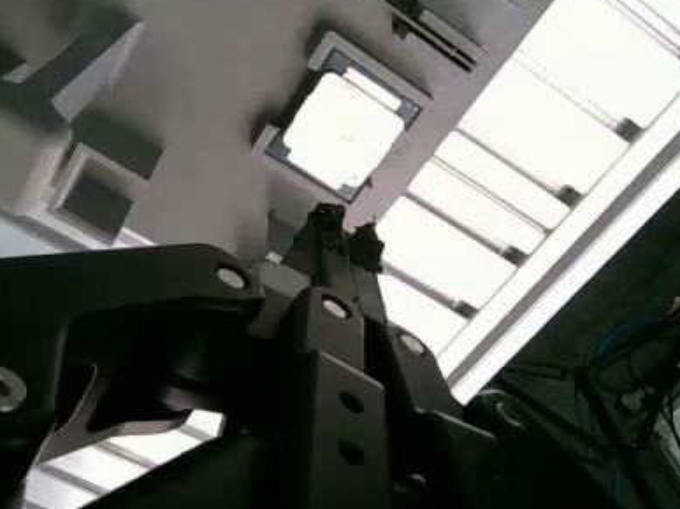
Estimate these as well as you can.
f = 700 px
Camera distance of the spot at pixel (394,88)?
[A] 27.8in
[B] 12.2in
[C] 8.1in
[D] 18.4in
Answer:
B
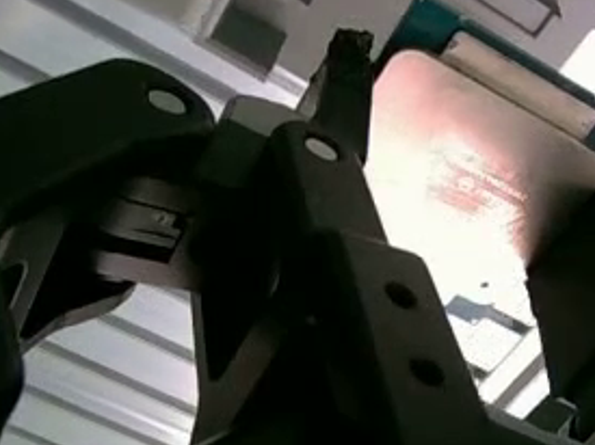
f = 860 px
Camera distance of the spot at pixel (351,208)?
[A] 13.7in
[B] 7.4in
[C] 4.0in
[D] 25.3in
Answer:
C
